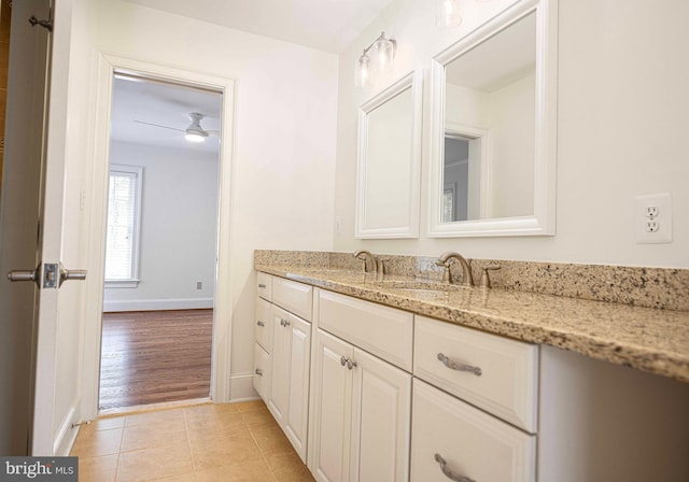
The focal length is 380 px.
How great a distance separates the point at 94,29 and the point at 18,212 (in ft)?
5.01

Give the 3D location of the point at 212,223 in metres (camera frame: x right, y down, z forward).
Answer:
(-2.02, -0.27, 5.84)

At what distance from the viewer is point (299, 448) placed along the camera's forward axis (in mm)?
1578

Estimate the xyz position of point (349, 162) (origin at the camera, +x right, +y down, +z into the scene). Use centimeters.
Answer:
(3, -52, 255)

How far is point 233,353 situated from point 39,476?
4.70ft

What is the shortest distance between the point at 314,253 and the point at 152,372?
5.11ft

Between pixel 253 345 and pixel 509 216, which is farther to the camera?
pixel 253 345

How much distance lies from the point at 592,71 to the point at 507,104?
334 millimetres

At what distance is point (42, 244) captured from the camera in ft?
3.07

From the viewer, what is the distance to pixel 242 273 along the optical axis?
246 centimetres

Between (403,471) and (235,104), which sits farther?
(235,104)

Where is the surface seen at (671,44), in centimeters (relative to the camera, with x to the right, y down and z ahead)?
(79, -48, 92)

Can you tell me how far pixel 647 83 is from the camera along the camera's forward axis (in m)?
0.97

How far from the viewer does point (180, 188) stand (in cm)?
561

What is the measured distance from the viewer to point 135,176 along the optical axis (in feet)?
17.5

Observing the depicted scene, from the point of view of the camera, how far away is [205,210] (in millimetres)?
5742

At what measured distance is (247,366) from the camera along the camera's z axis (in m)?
2.46

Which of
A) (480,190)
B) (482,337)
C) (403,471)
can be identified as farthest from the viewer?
(480,190)

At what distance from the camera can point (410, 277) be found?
1854 millimetres

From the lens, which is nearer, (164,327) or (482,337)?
(482,337)

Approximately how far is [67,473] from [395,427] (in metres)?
1.12

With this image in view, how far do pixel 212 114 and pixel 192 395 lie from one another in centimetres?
291

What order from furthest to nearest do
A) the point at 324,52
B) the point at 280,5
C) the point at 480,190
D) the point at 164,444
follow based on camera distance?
the point at 324,52 → the point at 280,5 → the point at 164,444 → the point at 480,190
